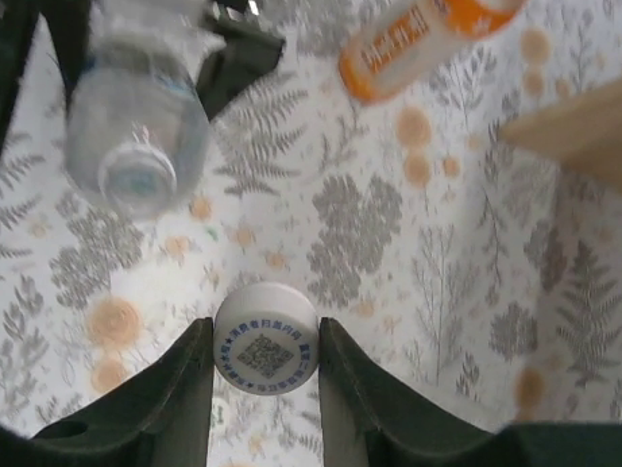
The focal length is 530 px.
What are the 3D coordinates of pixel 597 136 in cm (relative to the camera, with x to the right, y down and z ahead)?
(25.8, -8.7, 50.2)

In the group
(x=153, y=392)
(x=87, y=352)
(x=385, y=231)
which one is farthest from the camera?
(x=385, y=231)

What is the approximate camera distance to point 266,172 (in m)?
0.462

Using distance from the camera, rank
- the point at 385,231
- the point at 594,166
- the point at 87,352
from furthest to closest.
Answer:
the point at 594,166
the point at 385,231
the point at 87,352

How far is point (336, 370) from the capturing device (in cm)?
11.2

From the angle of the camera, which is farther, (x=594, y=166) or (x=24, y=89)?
(x=594, y=166)

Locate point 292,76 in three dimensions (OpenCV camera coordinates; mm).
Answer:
(-18, -139, 480)

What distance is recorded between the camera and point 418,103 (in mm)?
527

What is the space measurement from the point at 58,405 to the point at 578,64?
620 mm

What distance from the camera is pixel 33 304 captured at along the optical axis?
38.3cm

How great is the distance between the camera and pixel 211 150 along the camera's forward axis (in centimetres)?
44.6

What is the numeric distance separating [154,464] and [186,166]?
0.614 feet

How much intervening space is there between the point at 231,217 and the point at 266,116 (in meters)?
0.095

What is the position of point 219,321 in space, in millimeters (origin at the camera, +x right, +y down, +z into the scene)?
(-25, 24, 140)

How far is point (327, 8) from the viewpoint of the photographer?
499 millimetres

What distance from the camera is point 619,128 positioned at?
47.8cm

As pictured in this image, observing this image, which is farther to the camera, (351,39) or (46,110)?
(351,39)

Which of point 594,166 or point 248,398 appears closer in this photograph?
point 248,398

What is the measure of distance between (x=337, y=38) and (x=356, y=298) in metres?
0.240

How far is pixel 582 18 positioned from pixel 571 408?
0.426 m

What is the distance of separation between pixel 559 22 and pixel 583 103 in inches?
7.60

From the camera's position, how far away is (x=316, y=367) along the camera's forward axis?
14.8cm

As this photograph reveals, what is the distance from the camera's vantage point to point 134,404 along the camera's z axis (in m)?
0.083
